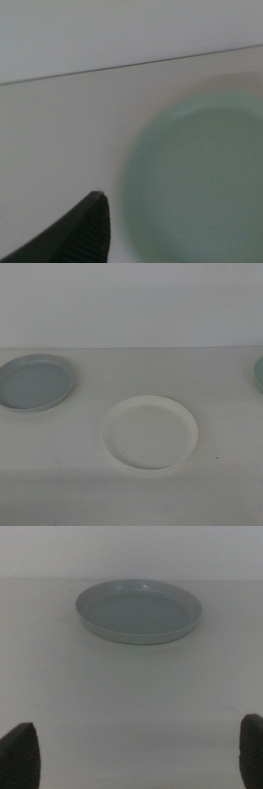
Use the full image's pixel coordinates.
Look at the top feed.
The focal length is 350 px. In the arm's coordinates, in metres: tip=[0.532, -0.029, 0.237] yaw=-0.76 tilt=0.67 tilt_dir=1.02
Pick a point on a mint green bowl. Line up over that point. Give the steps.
Mint green bowl: pixel (218, 169)
Where the gripper would land: (225, 226)
Gap right in the image ≈ -0.006 m
Gap up in the image ≈ 0.055 m
Image right, in the arm's axes = (cos(yaw), sin(yaw)) = (cos(-0.76), sin(-0.76)) = (0.725, -0.689)
Image up, in the arm's axes = (-sin(yaw), cos(yaw)) = (0.689, 0.725)
Move = gap right × image right + gap up × image up = -0.006 × (0.725, -0.689) + 0.055 × (0.689, 0.725) = (0.034, 0.044) m
Target = tip + move = (0.532, -0.029) + (0.034, 0.044) = (0.566, 0.015) m
Distance to move = √(0.034² + 0.044²) = 0.056 m
Lined up before the move (within 0.02 m)? 0.056 ≥ 0.02, so no
